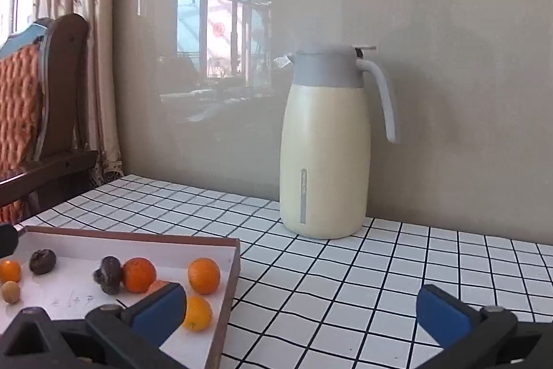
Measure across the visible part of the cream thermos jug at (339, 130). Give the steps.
Actual span: about 26.9 cm
Edge pixels: (327, 238), (349, 46)
Span in the image = sqrt((349 - 327)^2 + (238 - 46)^2) = 193 px
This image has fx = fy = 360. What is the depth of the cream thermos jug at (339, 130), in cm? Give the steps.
Depth = focal length * actual span / span in the image = 360 * 26.9 / 193 = 50.2 cm
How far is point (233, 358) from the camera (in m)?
0.30
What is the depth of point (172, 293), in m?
0.11
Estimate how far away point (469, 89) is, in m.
0.49
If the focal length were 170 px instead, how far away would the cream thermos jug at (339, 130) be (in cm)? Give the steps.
Depth = focal length * actual span / span in the image = 170 * 26.9 / 193 = 23.7 cm
